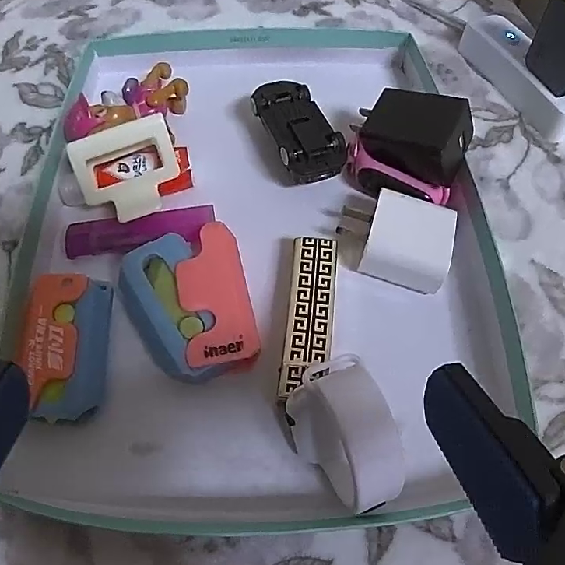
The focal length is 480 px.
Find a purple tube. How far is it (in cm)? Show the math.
Position in the image: (95, 235)
Edge pixels: (64, 242), (208, 223)
Apparent span = sqrt((208 - 64)^2 + (242 - 223)^2) = 145 px
Real span ≈ 7.6 cm
Distance = focal length * real span / apparent span = 480 * 7.6 / 145 = 25.2 cm
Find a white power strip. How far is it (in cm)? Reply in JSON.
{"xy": [493, 42], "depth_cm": 29.7}
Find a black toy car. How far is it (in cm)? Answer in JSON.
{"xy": [311, 148], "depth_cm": 24.3}
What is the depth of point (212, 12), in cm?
37.2
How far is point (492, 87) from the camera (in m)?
0.309
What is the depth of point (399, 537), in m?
0.160
